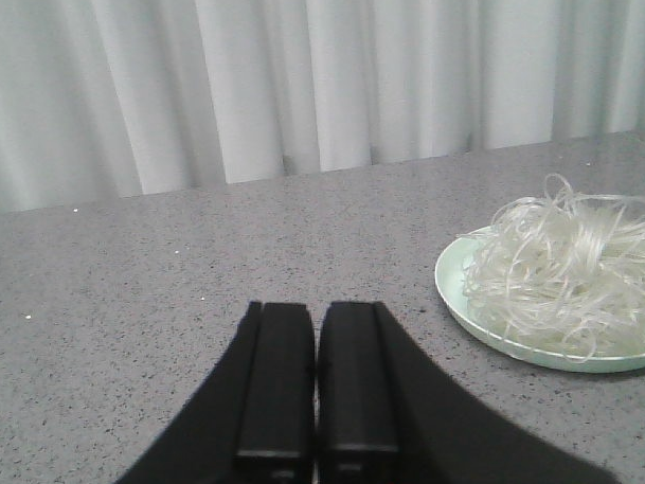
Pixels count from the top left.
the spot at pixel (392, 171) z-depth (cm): 68.0
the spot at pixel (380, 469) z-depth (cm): 7.8
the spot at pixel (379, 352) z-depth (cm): 9.8
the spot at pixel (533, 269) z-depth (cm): 33.6
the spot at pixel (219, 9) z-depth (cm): 60.7
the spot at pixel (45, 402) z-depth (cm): 36.5
